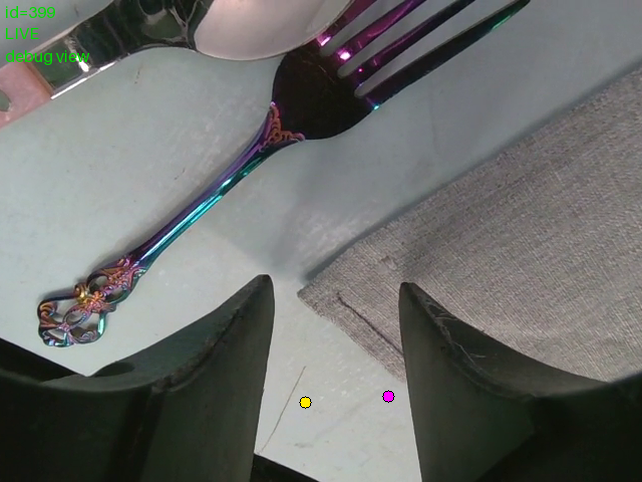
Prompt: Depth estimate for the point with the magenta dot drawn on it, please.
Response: 7.7 inches

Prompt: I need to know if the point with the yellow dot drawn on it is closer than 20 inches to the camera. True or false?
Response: true

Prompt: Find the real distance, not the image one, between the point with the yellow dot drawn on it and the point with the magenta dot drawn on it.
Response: 1.5 inches

